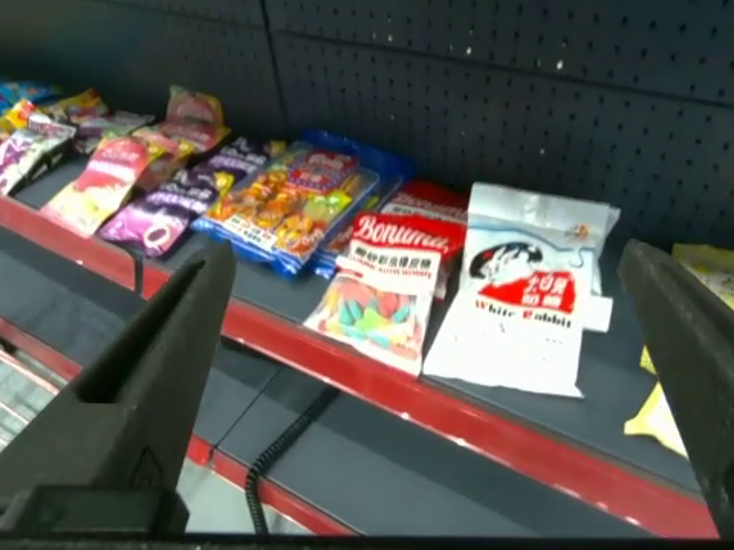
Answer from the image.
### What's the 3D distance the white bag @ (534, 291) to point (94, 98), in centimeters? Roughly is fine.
It comes to 86 centimeters.

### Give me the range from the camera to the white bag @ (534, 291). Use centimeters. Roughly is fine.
Around 48 centimeters.

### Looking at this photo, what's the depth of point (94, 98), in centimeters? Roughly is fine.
About 93 centimeters from the camera.

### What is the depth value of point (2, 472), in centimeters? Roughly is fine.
I'd estimate 7 centimeters.

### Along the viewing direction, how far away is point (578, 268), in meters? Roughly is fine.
0.48 meters or so.

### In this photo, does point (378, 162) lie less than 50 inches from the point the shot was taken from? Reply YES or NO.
YES

